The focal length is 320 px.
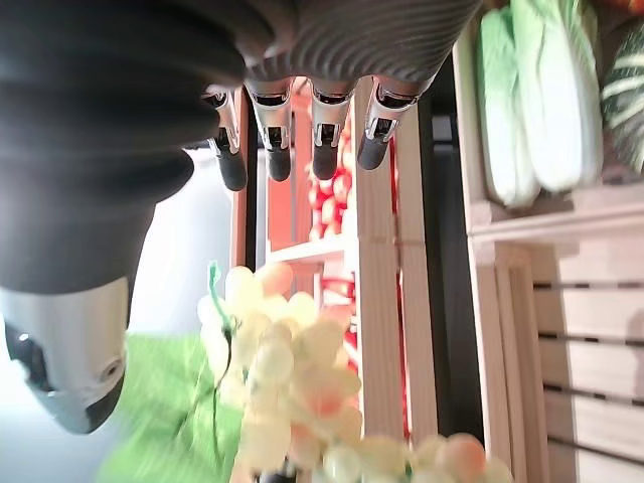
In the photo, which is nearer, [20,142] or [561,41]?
[20,142]

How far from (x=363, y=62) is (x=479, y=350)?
1.450 ft

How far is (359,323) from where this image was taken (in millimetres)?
403

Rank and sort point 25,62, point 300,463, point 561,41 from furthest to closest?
point 561,41
point 300,463
point 25,62

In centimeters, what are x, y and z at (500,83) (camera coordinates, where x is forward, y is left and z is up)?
(45.3, -27.6, 24.8)

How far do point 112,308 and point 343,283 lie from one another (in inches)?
25.00

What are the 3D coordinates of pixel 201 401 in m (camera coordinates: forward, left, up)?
(0.148, 0.048, -0.067)

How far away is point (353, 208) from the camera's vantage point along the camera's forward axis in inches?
16.60

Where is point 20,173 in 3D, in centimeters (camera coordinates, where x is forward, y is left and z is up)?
(4.5, 4.0, 1.2)

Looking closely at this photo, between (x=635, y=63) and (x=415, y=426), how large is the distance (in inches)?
19.60

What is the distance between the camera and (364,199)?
42.6 cm

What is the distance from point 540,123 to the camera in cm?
40.0

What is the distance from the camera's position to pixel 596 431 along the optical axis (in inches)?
16.82

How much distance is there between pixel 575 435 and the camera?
44.7 centimetres

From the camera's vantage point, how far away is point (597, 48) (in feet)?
1.215

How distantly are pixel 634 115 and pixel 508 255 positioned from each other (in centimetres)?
20.0

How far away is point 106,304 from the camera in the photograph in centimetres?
6.1

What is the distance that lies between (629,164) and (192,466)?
0.517m

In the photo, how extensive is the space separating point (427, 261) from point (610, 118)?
26.1 cm

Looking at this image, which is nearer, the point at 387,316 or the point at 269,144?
the point at 269,144

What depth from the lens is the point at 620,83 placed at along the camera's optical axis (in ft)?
1.161

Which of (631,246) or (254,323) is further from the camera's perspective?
(631,246)

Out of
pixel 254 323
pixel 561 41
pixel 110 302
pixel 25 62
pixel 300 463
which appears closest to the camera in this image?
pixel 25 62
